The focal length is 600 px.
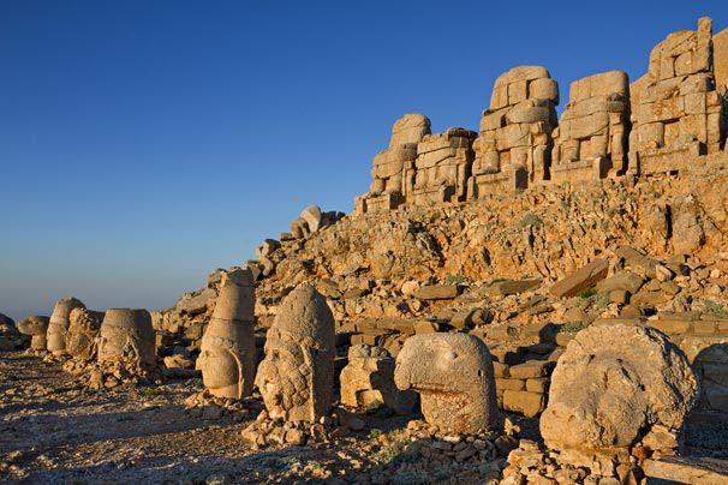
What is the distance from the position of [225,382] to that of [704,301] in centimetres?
949

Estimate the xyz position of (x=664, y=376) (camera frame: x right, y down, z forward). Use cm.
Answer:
(274, 122, 551)

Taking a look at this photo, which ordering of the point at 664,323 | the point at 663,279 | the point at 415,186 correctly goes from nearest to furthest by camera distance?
the point at 664,323 → the point at 663,279 → the point at 415,186

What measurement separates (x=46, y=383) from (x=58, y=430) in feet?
15.7

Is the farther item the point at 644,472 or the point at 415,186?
the point at 415,186

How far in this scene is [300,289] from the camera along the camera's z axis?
8.66 m

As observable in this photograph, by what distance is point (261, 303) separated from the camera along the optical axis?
1919cm

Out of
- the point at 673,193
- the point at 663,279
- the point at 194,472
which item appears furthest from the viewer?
the point at 673,193

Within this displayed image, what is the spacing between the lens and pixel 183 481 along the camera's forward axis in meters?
6.45

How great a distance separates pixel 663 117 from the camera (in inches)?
685

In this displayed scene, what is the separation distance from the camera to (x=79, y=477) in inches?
263

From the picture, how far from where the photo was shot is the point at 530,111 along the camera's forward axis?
811 inches

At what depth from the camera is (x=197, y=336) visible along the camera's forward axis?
18.0 meters

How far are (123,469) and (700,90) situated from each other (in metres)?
17.0

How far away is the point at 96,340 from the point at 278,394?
7.84m

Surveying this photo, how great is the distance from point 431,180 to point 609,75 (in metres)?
7.12

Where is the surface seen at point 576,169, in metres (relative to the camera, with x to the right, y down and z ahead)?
(6.56, -2.25, 18.69)

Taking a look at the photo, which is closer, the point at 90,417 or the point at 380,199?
the point at 90,417

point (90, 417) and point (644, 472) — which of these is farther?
point (90, 417)

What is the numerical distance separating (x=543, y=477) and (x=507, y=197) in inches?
587

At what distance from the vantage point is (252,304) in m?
10.8

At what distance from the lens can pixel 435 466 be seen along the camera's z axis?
690 cm

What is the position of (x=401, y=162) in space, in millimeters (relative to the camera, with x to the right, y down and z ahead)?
(1538, -3247, 24562)
